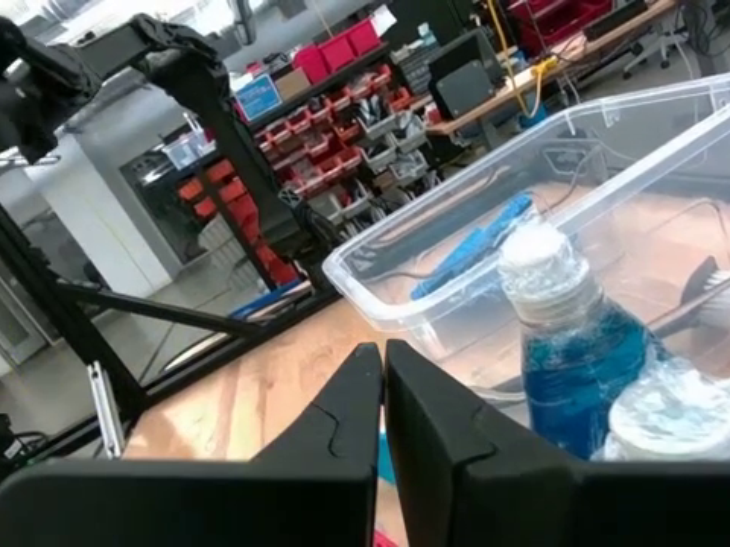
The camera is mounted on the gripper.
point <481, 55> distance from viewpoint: 2.38 m
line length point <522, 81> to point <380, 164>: 0.78 m
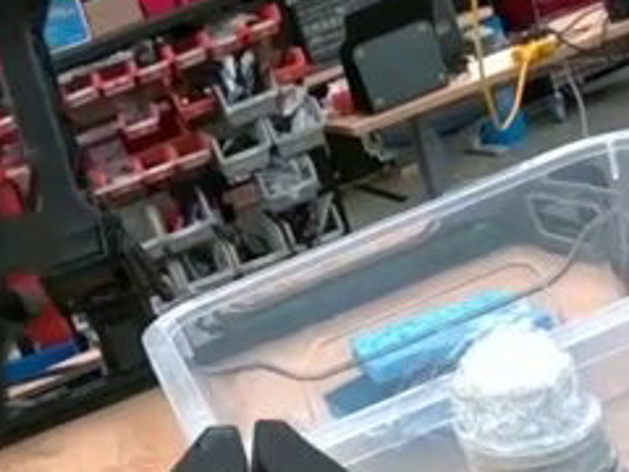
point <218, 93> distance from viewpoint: 2.30 m
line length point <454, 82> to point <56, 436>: 2.00 m
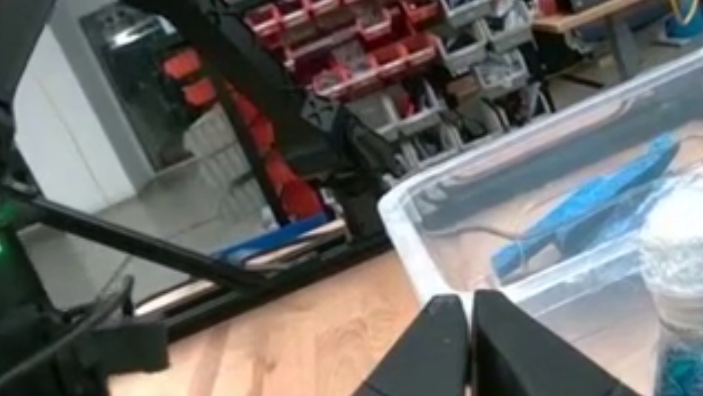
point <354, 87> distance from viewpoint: 2.28 m
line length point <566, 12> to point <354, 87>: 0.76 m
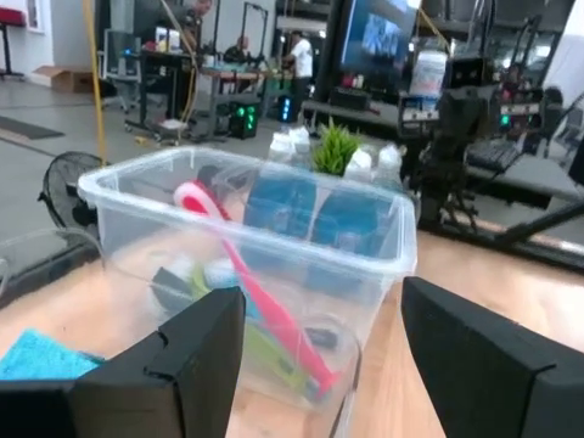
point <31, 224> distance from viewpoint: 2.25 m
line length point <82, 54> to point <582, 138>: 6.08 m
